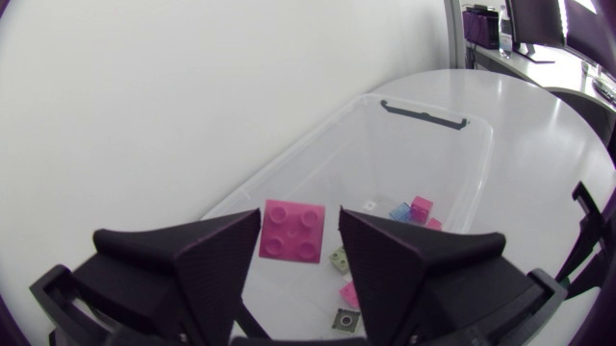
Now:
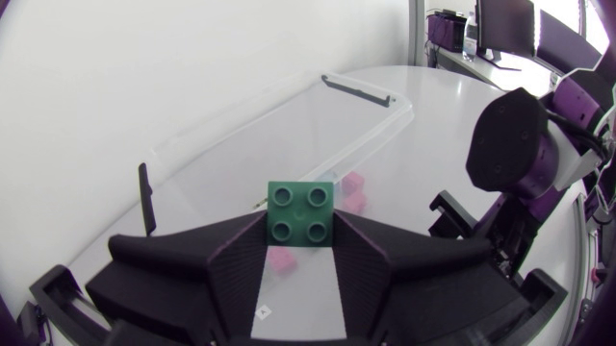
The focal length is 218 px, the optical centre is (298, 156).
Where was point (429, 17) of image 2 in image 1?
[463, 15]
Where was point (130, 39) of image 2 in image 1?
[164, 66]
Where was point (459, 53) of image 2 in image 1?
[496, 50]
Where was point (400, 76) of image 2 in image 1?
[443, 81]
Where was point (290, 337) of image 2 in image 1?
out of view
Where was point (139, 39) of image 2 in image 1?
[174, 65]
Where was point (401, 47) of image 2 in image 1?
[439, 48]
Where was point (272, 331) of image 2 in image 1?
out of view
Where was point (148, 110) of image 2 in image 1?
[192, 137]
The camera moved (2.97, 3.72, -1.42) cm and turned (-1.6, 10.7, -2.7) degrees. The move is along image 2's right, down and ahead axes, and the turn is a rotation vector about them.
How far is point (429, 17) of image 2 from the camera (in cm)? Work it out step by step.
In image 1: (463, 15)
Lens distortion: too large to triangulate
Depth ≈ 95.9 cm
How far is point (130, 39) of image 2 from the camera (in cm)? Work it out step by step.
In image 1: (164, 66)
Lens distortion: too large to triangulate
Depth ≈ 27.8 cm
